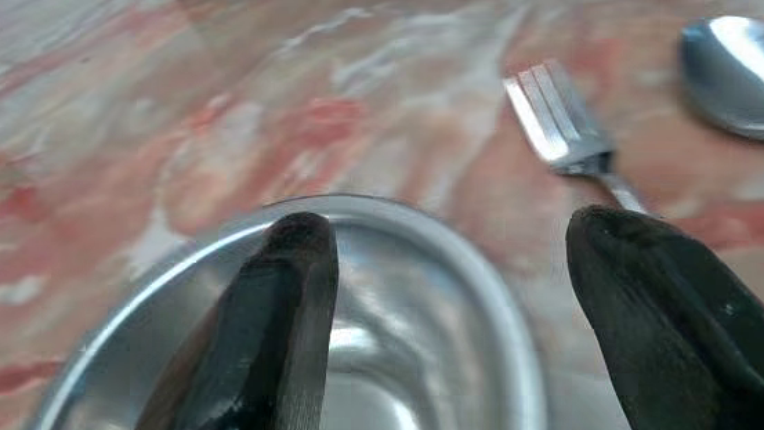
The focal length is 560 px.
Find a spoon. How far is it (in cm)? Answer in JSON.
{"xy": [752, 80], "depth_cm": 18.3}
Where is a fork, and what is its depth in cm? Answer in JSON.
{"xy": [560, 120], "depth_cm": 21.2}
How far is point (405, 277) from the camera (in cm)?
14.1
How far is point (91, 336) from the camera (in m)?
0.148
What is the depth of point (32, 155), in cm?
34.7
